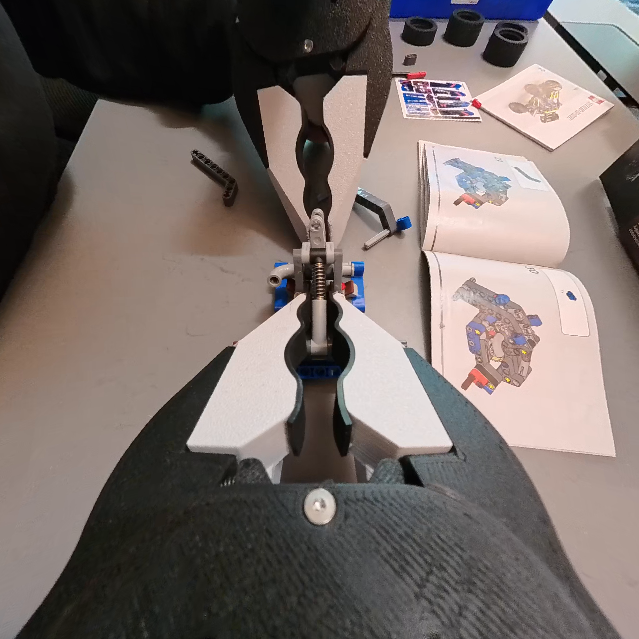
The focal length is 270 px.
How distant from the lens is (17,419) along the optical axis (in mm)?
142

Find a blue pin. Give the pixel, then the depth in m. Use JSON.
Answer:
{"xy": [404, 223], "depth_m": 0.204}

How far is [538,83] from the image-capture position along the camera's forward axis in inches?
12.41

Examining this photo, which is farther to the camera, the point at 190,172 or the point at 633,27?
the point at 633,27

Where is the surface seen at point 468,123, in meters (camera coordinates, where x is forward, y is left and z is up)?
(0.282, -0.157, 0.207)

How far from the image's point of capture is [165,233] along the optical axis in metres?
0.20

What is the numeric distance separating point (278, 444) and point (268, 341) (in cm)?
3.7

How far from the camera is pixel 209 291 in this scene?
18.2 cm

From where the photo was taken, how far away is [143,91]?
10.34 inches

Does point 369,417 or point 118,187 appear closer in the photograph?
point 369,417

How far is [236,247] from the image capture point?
0.20 metres

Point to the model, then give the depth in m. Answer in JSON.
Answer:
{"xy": [318, 273], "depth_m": 0.132}

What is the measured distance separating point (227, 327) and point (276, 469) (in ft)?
0.29

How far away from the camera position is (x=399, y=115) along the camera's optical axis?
282 mm

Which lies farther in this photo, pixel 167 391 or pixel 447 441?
pixel 167 391

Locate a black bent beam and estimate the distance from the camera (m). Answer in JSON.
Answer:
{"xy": [214, 176], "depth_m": 0.224}

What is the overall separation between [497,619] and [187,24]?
36.3 cm

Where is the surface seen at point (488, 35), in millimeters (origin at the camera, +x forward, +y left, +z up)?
(375, -237, 397)

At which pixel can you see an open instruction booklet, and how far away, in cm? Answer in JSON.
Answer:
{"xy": [501, 311], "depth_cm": 17.5}

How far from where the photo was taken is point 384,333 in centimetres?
10.1

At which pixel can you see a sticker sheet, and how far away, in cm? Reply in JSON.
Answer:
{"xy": [435, 100], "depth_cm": 29.8}

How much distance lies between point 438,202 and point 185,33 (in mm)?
253
